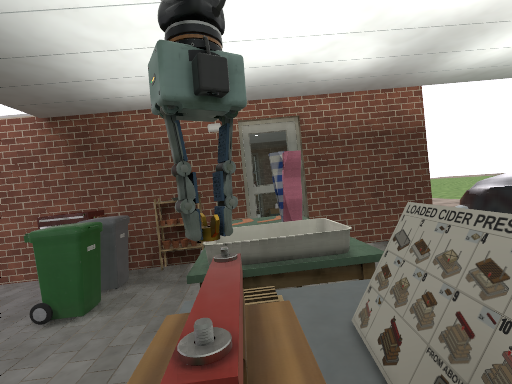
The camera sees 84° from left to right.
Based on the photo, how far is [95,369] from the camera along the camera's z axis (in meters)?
1.840

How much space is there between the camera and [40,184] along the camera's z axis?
14.071 ft

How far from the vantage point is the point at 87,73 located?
9.776ft

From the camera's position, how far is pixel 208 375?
15.4 centimetres

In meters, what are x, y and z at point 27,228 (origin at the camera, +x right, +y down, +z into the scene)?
(-3.466, 0.554, 4.287)

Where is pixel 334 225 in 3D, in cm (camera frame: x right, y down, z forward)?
(33.7, 14.4, 121.4)

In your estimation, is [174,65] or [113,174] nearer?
[174,65]

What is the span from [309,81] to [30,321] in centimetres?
418.8

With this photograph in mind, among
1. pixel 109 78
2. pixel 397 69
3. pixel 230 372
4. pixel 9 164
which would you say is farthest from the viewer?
pixel 9 164

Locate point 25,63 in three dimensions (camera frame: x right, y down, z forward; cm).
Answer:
(-216.3, -120.6, 265.1)

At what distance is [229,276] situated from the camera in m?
0.327

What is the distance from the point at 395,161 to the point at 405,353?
467.4 cm

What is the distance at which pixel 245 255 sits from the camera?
1.001 m

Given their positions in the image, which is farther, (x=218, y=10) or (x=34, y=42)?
(x=34, y=42)

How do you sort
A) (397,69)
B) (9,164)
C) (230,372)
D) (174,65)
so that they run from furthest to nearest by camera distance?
1. (9,164)
2. (397,69)
3. (174,65)
4. (230,372)

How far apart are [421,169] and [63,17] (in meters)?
4.908

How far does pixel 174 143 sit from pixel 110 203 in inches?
180.68

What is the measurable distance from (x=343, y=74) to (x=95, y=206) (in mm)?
4078

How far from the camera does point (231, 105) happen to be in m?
0.310

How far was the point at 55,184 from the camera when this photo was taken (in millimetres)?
4300

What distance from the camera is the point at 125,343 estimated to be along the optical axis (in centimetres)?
213.7

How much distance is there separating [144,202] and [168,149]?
0.901 metres

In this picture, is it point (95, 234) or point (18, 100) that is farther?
point (18, 100)
